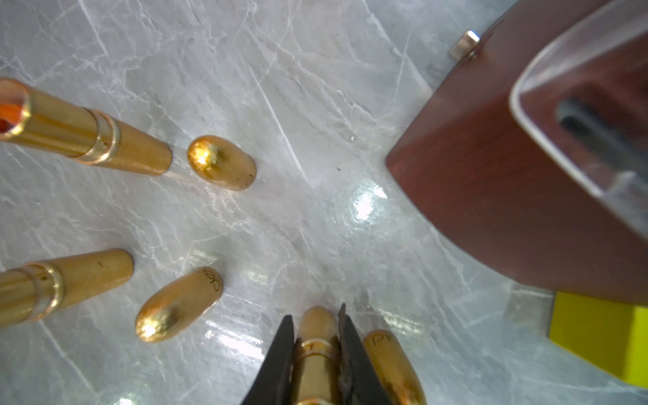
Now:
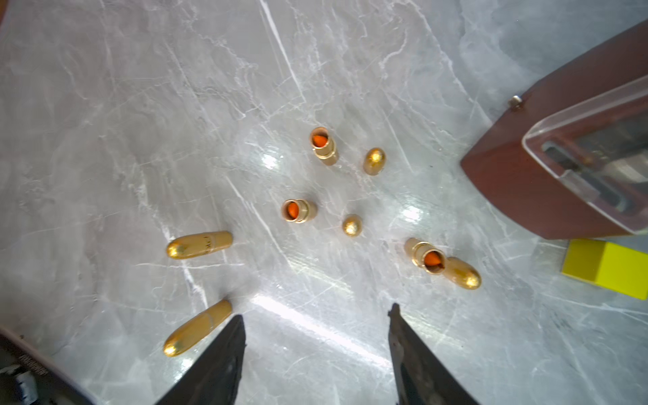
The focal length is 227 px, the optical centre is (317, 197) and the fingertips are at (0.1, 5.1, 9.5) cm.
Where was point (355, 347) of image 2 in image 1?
out of view
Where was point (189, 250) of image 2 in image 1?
out of view
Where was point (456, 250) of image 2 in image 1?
[387, 316]
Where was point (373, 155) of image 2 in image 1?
[197, 151]
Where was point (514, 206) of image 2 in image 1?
[476, 235]
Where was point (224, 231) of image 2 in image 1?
out of view
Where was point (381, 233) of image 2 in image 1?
[256, 298]
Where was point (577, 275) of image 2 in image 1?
[577, 353]
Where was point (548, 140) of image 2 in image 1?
[567, 97]
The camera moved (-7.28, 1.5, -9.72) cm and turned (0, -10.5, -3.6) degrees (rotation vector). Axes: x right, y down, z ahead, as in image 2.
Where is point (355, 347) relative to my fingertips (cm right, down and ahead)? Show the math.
Same point in image 1: out of view, so can't triangulate
Estimated depth ≈ 21.4 cm
Right of the camera ≈ 3.7 cm
Down from the camera ≈ 13.2 cm
Offset = (right, down, depth) - fingertips = (3.7, 13.2, 21.4) - (0.1, 5.1, 9.5) = (3.6, 8.1, 11.9) cm
Is that point where the fingertips would close? no
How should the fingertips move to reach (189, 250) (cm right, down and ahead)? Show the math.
Same point in image 1: out of view, so can't triangulate
Estimated depth ≈ 18.5 cm
Right of the camera ≈ -10.4 cm
Down from the camera ≈ 4.0 cm
Offset = (right, down, depth) - fingertips = (-10.4, 4.0, 18.5) - (0.1, 5.1, 9.5) = (-10.5, -1.1, 9.0) cm
Is that point where the fingertips would close? no
